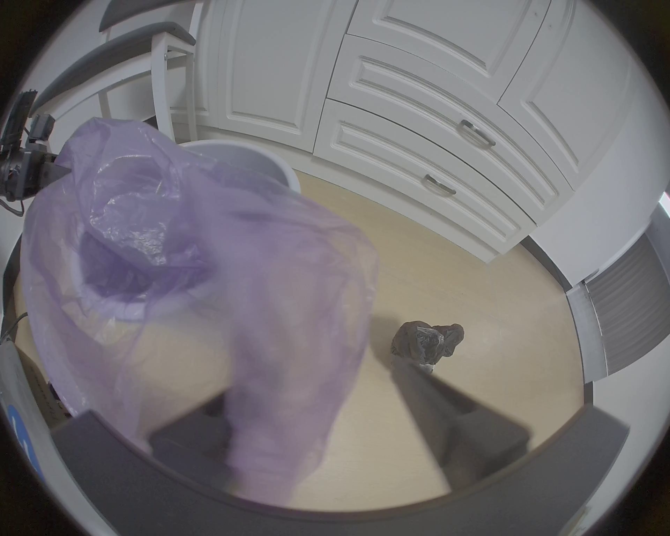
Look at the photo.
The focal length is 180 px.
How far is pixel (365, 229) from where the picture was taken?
515 mm
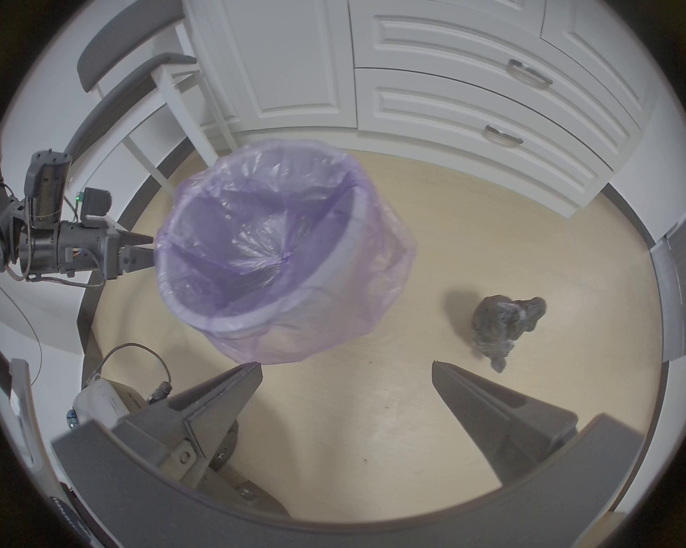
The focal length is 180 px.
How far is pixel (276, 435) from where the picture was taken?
268 mm
